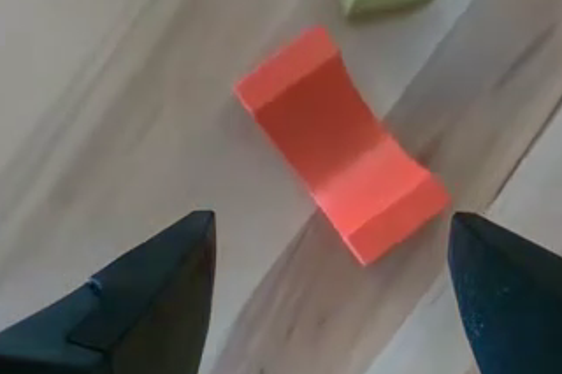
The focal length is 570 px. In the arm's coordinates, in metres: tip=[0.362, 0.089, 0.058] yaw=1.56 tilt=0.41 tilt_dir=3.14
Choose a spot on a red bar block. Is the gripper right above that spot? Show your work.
Red bar block: pixel (378, 192)
Where the gripper would land: (326, 219)
Gap right in the image ≈ 0.014 m
Gap up in the image ≈ 0.008 m
Image right, in the arm's axes = (cos(yaw), sin(yaw)) = (cos(1.56), sin(1.56)) = (0.011, 1.000)
Image up, in the arm's axes = (-sin(yaw), cos(yaw)) = (-1.000, 0.011)
Move = gap right × image right + gap up × image up = 0.014 × (0.011, 1.000) + 0.008 × (-1.000, 0.011) = (-0.008, 0.014) m
Target = tip + move = (0.362, 0.089) + (-0.008, 0.014) = (0.354, 0.103) m
Distance to move = √((-0.008)² + 0.014²) = 0.016 m
Lined up (within 0.02 m)? 0.016 < 0.02, so yes
